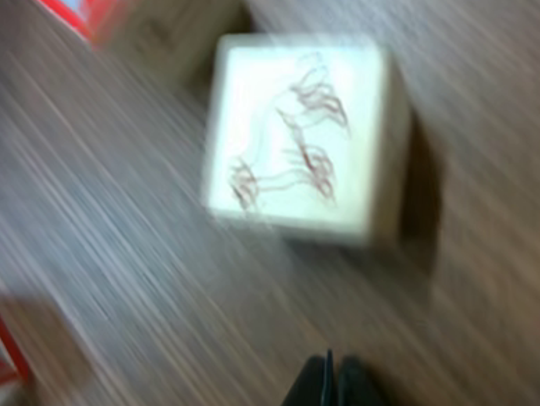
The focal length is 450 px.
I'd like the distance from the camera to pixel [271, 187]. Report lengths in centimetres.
7.5
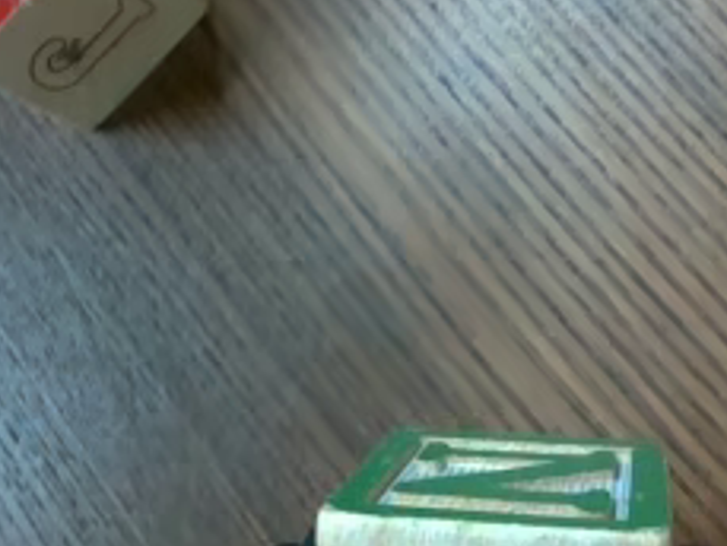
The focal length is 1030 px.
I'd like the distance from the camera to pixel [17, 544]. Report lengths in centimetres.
16.3
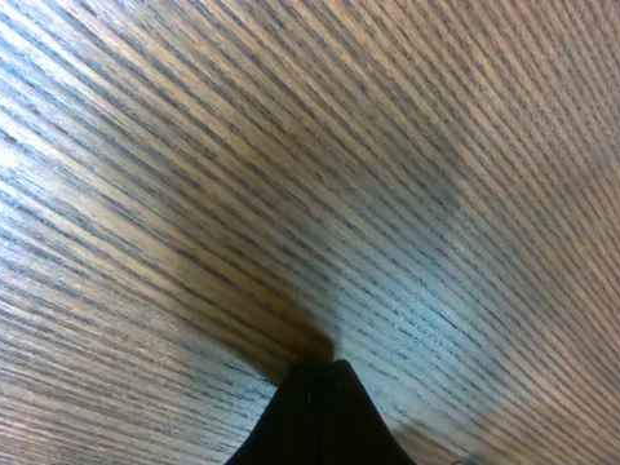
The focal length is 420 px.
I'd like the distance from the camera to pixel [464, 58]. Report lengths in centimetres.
7.5
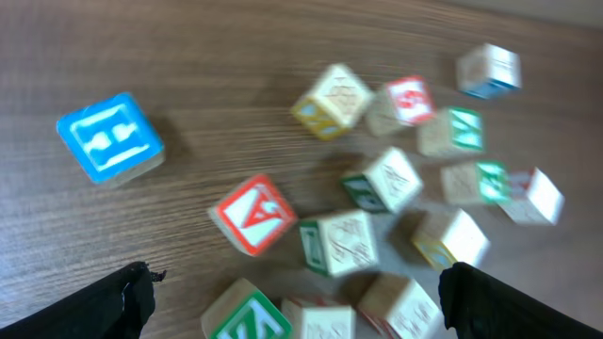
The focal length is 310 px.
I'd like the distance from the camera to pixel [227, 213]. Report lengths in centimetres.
14.5
